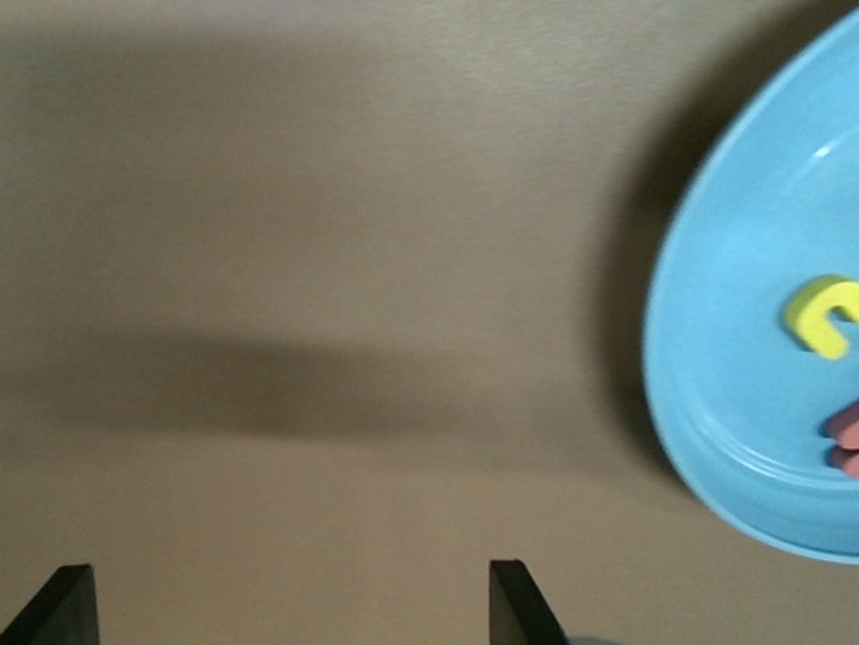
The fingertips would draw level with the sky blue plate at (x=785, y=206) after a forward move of 49 millimeters.
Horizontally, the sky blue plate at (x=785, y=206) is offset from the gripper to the right.
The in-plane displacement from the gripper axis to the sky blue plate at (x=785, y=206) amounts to 149 millimeters right and 92 millimeters up.
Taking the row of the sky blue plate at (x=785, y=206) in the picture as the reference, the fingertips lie below it.
